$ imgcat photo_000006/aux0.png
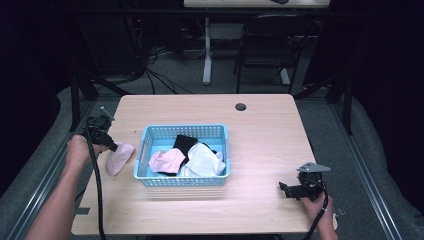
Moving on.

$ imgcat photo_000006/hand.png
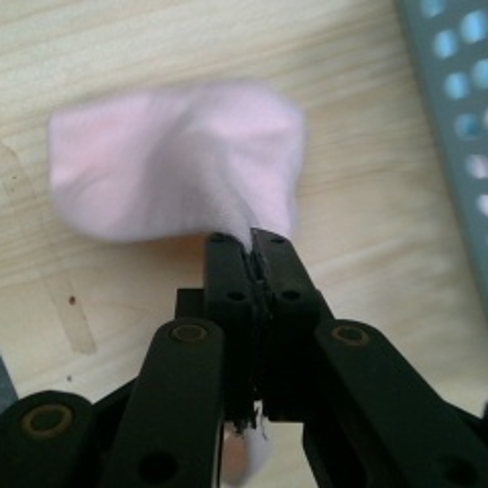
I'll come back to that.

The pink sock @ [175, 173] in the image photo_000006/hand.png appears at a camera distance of 0.152 metres.
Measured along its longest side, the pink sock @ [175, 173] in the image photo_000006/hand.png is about 0.094 metres.
